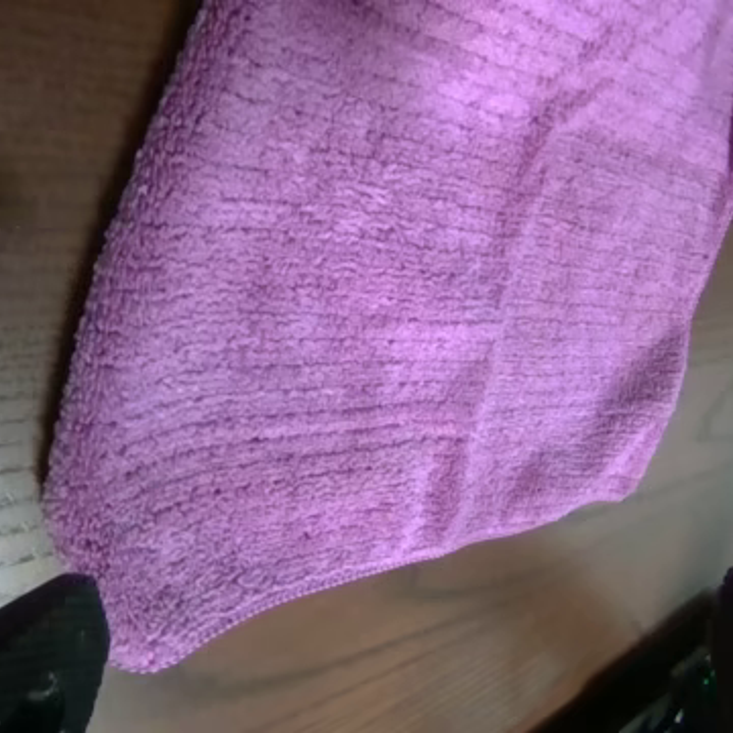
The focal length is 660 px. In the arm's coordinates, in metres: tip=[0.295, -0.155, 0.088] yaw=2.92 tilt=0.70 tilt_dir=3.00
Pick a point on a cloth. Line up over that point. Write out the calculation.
Cloth: pixel (416, 235)
Where the gripper would land: (139, 381)
Gap right in the picture ≈ 0.089 m
Gap up in the picture ≈ 0.026 m
Picture right, in the arm's axes = (cos(yaw), sin(yaw)) = (cos(2.92), sin(2.92)) = (-0.976, 0.220)
Picture up, in the arm's axes = (-sin(yaw), cos(yaw)) = (-0.220, -0.976)
Move = gap right · picture right + gap up · picture up = 0.089 · (-0.976, 0.220) + 0.026 · (-0.220, -0.976) = (-0.093, -0.006) m
Target = tip + move = (0.295, -0.155) + (-0.093, -0.006) = (0.202, -0.161) m
Length of the move = √((-0.093)² + (-0.006)²) = 0.093 m
Already lined up (within 0.02 m)? 0.093 ≥ 0.02, so no
